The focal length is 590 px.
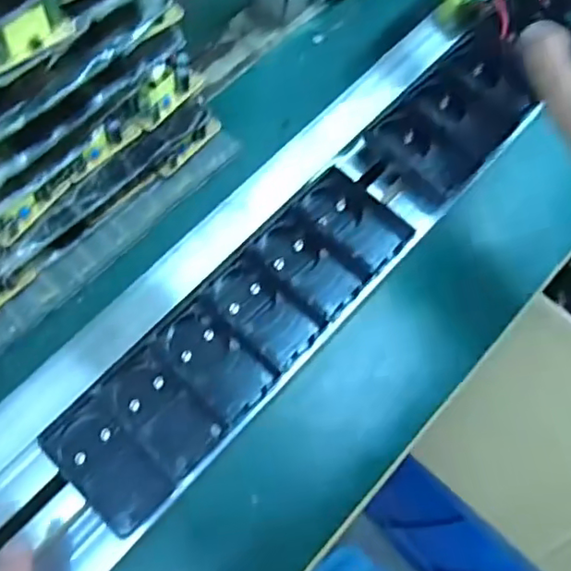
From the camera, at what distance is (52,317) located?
402 mm

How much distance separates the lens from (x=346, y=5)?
0.564 metres

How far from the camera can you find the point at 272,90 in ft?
1.681

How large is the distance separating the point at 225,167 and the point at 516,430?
0.330 m

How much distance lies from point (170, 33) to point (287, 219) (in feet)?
0.496

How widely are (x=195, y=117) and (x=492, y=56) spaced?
227 mm

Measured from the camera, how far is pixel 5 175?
1.093 feet

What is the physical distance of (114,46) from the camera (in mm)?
344

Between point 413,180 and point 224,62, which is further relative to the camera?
point 224,62

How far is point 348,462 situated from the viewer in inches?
16.59

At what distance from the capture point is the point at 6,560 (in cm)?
22.6

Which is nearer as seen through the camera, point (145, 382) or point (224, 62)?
point (145, 382)

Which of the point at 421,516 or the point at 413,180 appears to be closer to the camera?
the point at 413,180

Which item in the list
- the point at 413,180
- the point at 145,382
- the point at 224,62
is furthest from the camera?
the point at 224,62

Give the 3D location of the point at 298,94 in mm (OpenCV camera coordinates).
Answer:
(6, -164, 517)

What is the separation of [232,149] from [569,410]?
1.117ft

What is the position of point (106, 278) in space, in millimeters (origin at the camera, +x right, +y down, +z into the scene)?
(-137, -5, 425)

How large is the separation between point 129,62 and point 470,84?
249mm

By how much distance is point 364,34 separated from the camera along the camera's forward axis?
0.550 m

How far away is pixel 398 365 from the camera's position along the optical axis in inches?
17.62

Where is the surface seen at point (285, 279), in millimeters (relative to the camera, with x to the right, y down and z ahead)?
(-3, -4, 363)

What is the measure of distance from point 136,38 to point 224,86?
14.9 cm

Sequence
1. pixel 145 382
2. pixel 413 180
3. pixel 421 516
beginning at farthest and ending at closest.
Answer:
pixel 421 516 > pixel 413 180 > pixel 145 382
